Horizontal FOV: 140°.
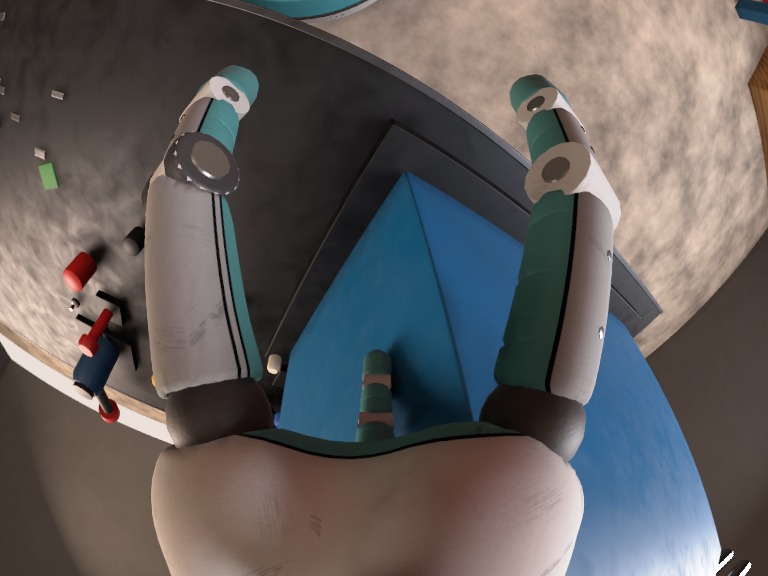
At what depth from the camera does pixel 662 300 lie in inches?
68.71

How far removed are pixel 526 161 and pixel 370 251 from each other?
0.239m

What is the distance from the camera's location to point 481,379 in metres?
0.144

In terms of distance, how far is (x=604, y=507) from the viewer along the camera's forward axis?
0.119 metres

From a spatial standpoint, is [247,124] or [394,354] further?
[247,124]

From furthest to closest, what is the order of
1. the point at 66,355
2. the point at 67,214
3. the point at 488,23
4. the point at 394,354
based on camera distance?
the point at 488,23, the point at 66,355, the point at 67,214, the point at 394,354

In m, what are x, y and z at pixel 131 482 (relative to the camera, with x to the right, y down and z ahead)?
(-3.219, 2.479, 2.513)

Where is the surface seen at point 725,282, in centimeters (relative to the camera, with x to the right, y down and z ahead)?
(318.5, -5.1, 166.3)

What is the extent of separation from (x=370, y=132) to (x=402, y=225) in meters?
0.142

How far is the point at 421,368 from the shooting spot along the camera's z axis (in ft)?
0.555

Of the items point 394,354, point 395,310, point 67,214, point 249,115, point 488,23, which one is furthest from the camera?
point 488,23

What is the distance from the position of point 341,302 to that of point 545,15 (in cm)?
122.2

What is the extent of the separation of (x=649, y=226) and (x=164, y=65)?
2079 millimetres

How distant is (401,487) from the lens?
31mm

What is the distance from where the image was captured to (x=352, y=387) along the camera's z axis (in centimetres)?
24.3

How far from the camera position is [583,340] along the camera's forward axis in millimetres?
42

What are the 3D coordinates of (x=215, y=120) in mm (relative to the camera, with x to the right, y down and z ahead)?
(-41, -41, 61)

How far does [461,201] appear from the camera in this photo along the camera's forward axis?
0.363 meters

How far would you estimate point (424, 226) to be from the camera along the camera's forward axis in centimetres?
24.1

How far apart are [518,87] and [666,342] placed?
3.440m

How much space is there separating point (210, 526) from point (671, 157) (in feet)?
6.360

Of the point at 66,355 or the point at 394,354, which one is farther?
the point at 66,355

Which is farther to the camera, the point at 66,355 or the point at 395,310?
the point at 66,355
